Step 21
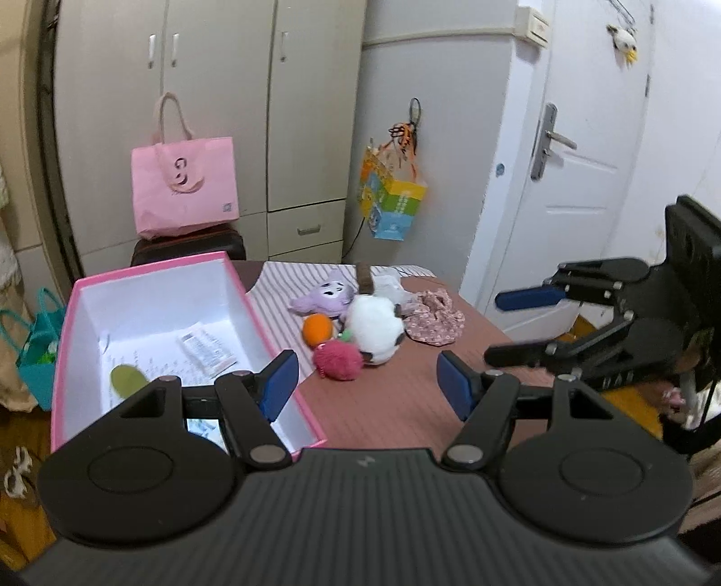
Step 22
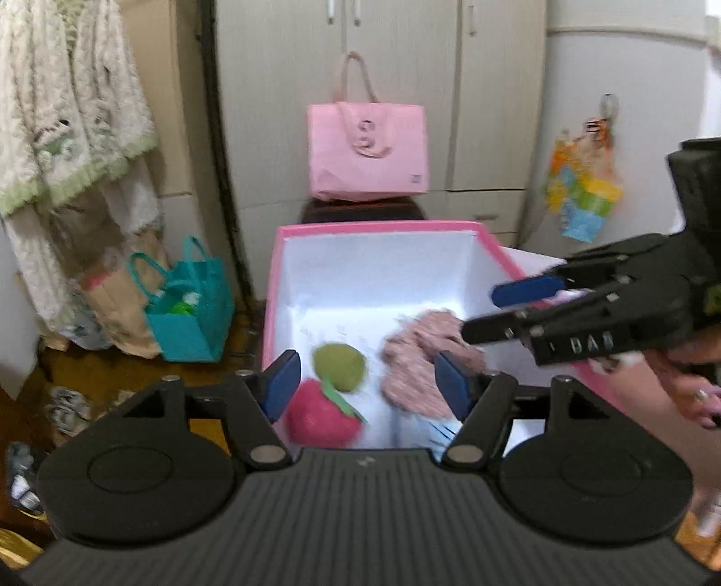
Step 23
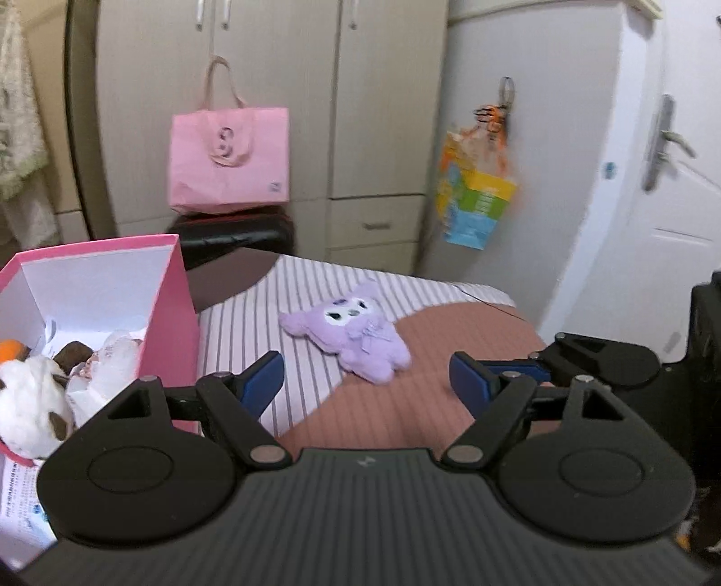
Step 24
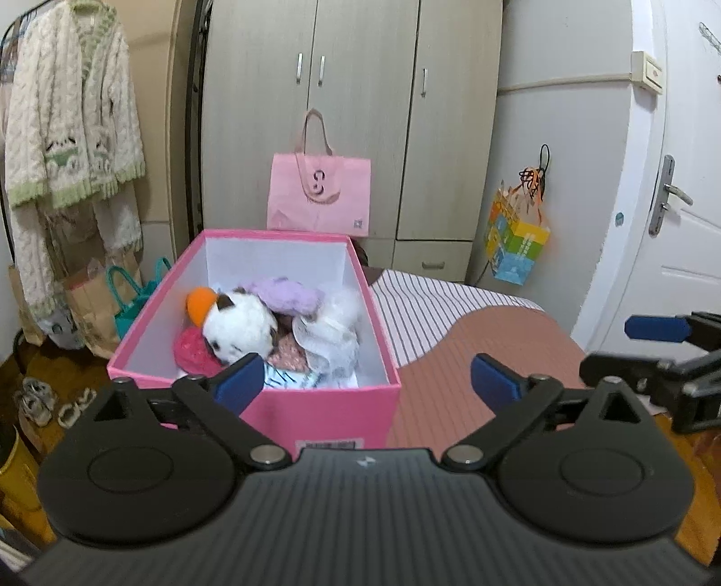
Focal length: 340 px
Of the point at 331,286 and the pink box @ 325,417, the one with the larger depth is the point at 331,286.
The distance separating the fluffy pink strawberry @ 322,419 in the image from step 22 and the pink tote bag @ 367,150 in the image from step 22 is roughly 76.7 cm.
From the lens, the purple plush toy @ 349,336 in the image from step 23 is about 29.3 cm away.
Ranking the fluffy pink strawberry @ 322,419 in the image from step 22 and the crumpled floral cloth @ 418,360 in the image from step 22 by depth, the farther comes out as the crumpled floral cloth.
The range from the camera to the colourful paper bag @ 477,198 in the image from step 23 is 70.5 cm.
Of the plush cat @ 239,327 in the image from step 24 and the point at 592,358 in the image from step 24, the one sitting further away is the plush cat @ 239,327 in the image from step 24.
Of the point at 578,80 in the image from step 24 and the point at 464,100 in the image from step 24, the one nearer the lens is the point at 578,80 in the image from step 24.
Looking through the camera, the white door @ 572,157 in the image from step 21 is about 86.0 cm away.
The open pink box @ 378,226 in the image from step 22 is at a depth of 32.3 cm.
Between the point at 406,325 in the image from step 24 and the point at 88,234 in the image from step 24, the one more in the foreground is the point at 406,325 in the image from step 24.
